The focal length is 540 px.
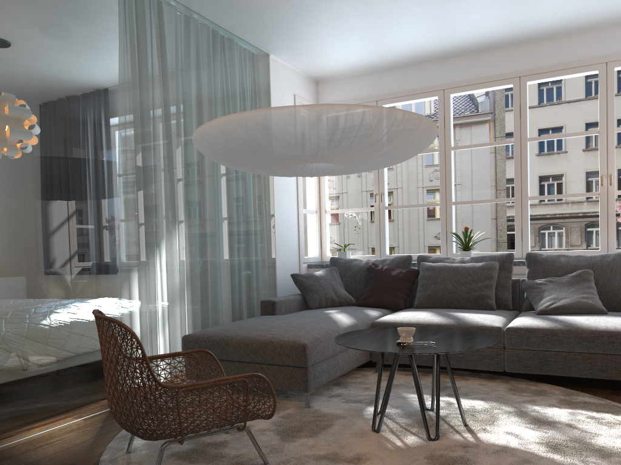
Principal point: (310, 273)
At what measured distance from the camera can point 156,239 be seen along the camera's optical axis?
3692 mm

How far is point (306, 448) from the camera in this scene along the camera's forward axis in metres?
2.53

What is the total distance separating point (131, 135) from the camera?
3.50 metres

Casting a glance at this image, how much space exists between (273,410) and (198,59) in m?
2.93

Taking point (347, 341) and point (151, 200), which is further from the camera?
point (151, 200)

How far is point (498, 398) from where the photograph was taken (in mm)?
3287

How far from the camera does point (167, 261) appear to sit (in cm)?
378

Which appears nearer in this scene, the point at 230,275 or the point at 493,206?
the point at 230,275

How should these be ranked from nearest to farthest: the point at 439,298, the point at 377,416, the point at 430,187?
the point at 377,416 → the point at 439,298 → the point at 430,187

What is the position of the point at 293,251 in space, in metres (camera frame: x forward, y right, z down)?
(5.36, -0.17, -0.21)

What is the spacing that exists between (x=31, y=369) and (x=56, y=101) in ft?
4.89

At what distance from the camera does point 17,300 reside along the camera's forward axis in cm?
280

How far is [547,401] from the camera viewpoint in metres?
3.18

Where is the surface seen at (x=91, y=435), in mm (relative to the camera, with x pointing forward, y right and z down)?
(2857, -1165, 866)

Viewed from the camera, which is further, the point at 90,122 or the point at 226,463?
the point at 90,122

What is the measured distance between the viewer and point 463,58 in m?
5.10

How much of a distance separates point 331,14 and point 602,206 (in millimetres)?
2793

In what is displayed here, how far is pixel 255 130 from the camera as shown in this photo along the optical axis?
2667mm

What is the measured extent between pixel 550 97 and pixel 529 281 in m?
57.9

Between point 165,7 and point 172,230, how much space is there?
158cm

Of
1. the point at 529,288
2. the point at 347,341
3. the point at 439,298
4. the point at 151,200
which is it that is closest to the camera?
the point at 347,341

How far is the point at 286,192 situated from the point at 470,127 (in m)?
58.0

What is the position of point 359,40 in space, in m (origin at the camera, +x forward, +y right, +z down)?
(4.72, 0.43, -2.05)
